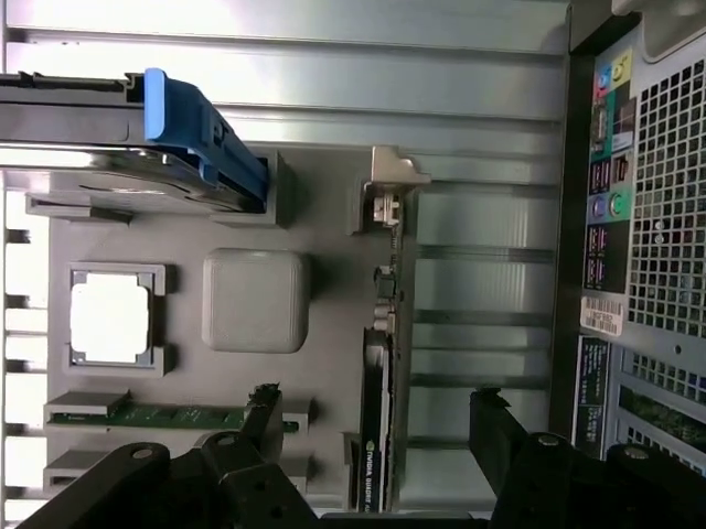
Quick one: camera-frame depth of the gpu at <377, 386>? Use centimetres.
19 centimetres, roughly.
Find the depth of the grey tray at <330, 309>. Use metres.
0.26 metres or so.
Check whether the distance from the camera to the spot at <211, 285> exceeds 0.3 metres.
no
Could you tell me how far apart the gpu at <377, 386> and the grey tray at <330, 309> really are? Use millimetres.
approx 83 millimetres
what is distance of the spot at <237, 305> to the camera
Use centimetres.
I'd say 12 centimetres.
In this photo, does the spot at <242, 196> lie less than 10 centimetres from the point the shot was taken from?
no
